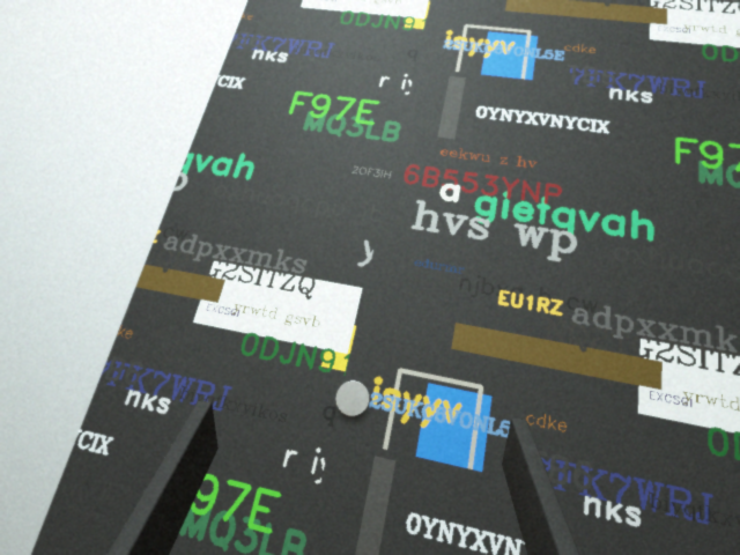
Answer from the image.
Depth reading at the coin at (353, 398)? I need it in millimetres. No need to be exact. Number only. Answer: 257
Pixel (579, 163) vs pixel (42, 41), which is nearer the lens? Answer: pixel (579, 163)
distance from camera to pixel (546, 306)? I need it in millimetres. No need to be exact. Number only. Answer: 267
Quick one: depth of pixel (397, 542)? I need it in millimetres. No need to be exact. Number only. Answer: 234
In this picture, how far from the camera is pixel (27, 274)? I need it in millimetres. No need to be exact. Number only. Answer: 1179
